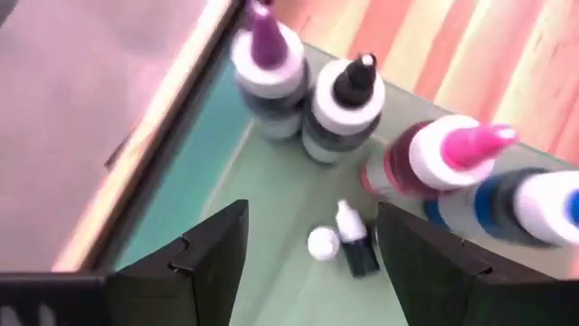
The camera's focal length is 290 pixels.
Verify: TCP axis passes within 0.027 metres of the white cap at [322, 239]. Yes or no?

No.

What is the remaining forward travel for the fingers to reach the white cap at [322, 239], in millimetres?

43 millimetres.

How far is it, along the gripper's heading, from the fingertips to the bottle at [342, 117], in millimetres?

16 millimetres.

